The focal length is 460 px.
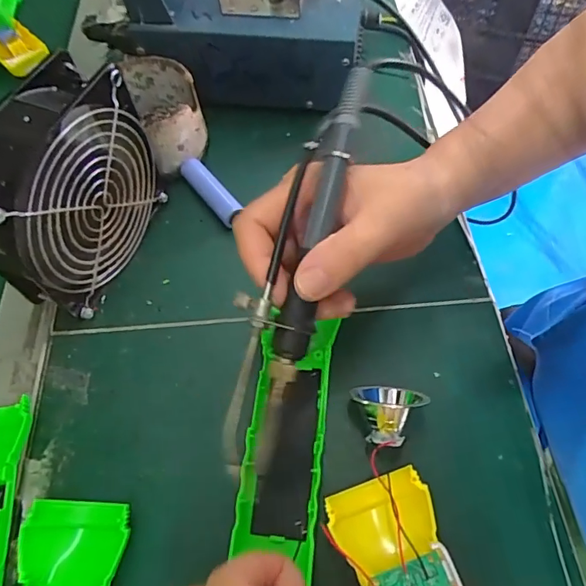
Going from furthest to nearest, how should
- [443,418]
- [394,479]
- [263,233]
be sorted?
[443,418] > [394,479] > [263,233]

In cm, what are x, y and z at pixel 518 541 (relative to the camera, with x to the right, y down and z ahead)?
(12.2, 13.4, 25.0)

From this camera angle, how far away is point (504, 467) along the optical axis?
0.263 m

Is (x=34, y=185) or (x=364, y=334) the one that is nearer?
(x=34, y=185)

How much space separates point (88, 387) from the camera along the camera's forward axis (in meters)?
0.291

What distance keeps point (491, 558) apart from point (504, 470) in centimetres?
4.6

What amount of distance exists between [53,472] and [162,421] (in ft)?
0.219

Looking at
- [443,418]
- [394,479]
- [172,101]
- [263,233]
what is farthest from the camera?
[172,101]

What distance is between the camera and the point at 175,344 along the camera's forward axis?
30.3cm

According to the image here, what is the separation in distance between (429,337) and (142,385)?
7.31 inches

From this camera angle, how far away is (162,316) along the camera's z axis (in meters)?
0.313

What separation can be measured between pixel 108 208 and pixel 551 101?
27.5cm

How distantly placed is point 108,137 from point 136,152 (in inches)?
1.09

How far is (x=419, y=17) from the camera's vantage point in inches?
43.07

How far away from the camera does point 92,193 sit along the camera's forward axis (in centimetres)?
27.4

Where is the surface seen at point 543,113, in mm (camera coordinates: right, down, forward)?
(147, -106, 271)

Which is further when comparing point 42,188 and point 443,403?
point 443,403

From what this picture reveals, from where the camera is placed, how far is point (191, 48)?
360 mm

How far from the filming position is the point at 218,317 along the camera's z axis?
1.018 ft

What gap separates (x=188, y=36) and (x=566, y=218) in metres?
0.604

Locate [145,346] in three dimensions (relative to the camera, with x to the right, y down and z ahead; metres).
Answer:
(-0.097, 0.035, 0.303)

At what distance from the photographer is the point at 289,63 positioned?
35.9 cm

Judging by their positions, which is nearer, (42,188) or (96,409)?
(42,188)
